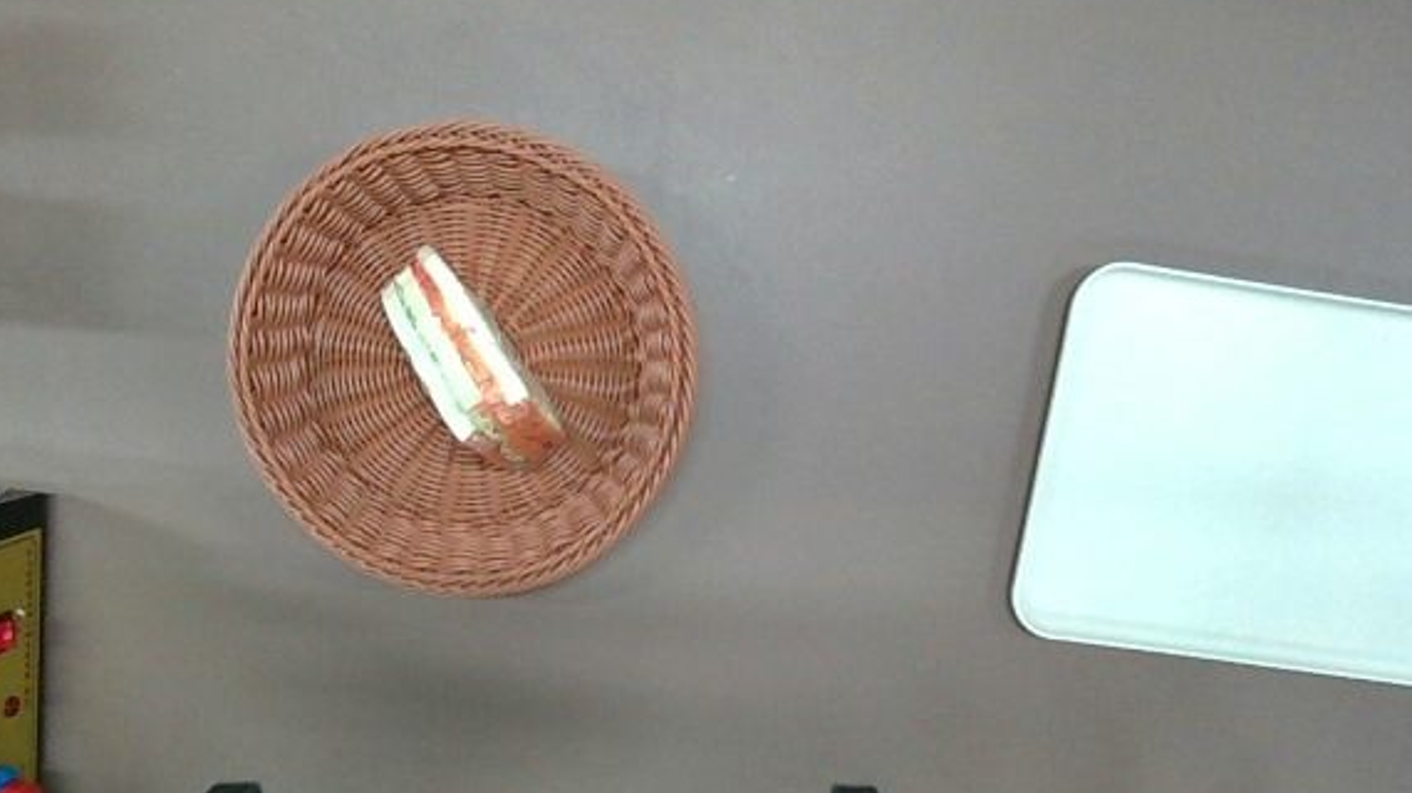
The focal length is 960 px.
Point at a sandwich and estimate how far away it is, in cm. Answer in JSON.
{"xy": [466, 355], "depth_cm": 55.2}
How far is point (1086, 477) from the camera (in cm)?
67.5
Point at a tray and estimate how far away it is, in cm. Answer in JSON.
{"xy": [1239, 484], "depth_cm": 67.9}
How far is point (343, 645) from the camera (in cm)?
67.7
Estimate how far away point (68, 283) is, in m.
0.64
